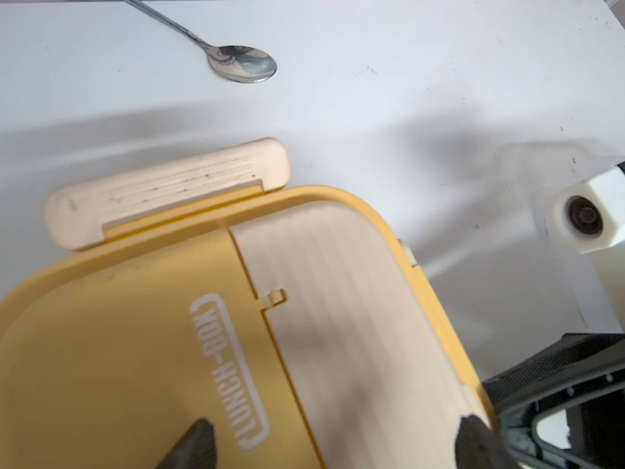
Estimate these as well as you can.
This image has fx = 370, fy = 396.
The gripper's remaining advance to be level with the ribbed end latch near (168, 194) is 0.050 m.
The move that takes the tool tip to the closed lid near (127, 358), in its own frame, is 0.058 m to the left, 0.009 m up and 0.015 m forward.
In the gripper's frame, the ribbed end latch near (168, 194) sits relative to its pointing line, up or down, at 0.042 m up.
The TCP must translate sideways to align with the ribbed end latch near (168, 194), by 0.054 m to the left.
